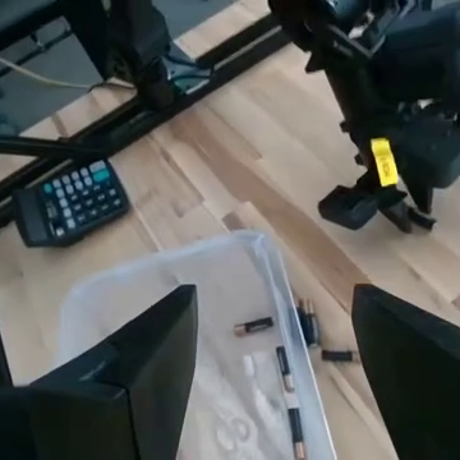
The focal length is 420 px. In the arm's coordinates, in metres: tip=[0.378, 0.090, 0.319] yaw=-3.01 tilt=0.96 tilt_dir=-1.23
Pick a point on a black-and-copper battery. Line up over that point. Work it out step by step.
Black-and-copper battery: pixel (263, 323)
Where the gripper would land: (352, 440)
Error right in the picture: about -0.079 m
Error up in the picture: about 0.114 m
Picture right, in the arm's axes = (cos(yaw), sin(yaw)) = (cos(-3.01), sin(-3.01)) = (-0.991, -0.131)
Picture up, in the arm's axes = (-sin(yaw), cos(yaw)) = (0.131, -0.991)
Move = error right * picture right + error up * picture up = -0.079 * (-0.991, -0.131) + 0.114 * (0.131, -0.991) = (0.093, -0.103) m
Goal = tip + move = (0.378, 0.090) + (0.093, -0.103) = (0.471, -0.013) m
Length of the move = sqrt(0.093^2 + (-0.103)^2) = 0.139 m
Lined up before the move (within 0.02 m)? 0.139 >= 0.02, so no
